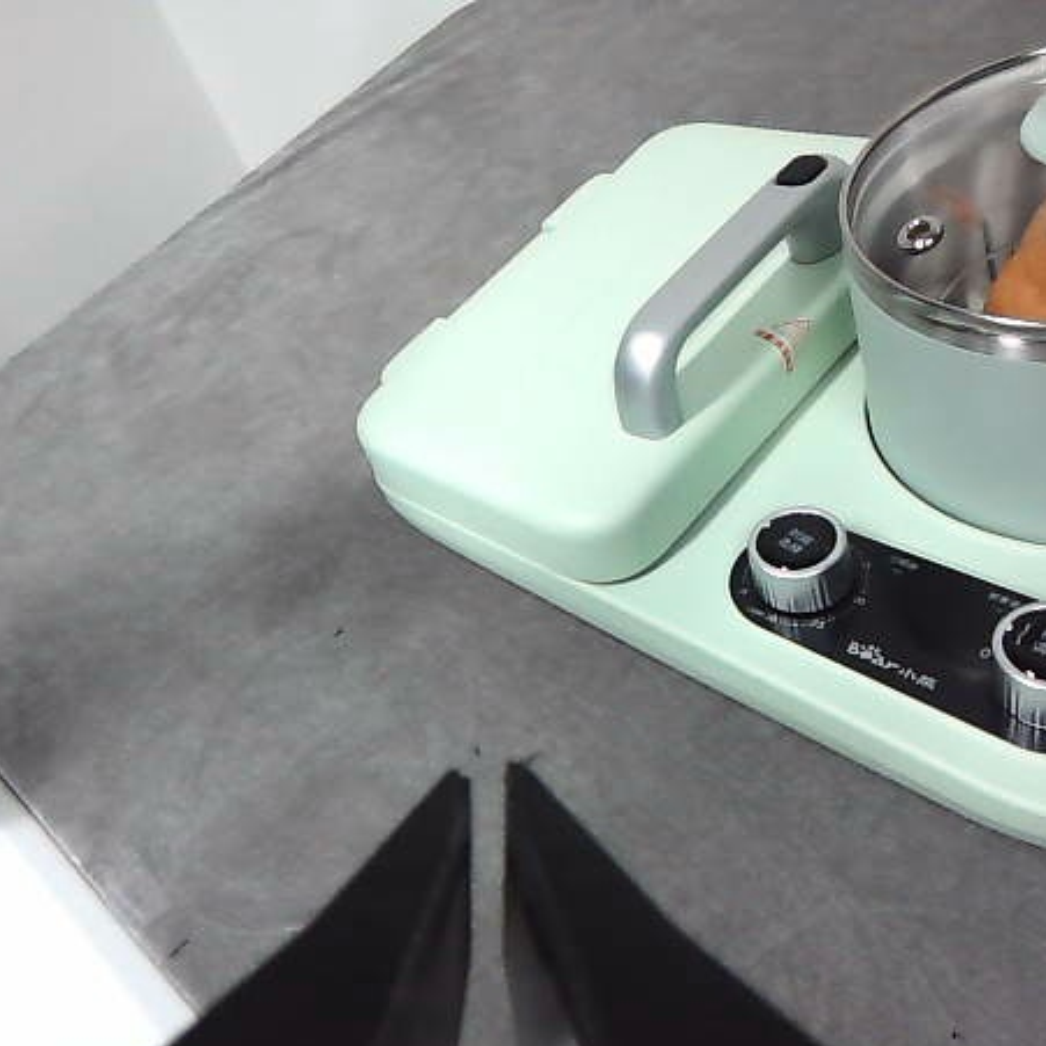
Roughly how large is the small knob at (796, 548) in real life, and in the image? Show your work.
Physical size ≈ 3.6 cm
Edge pixels: (784, 512), (817, 611)
Size in the image = √((817 - 784)² + (611 - 512)²) = 104 px
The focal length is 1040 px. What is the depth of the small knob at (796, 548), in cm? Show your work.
Depth = focal length × physical size / size in the image = 1040 × 3.6 / 104 = 36.0 cm
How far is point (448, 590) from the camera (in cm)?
50.4
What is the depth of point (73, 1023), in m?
0.42
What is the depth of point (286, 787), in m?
0.46
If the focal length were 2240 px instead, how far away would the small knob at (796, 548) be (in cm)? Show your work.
Depth = focal length × physical size / size in the image = 2240 × 3.6 / 104 = 77.5 cm
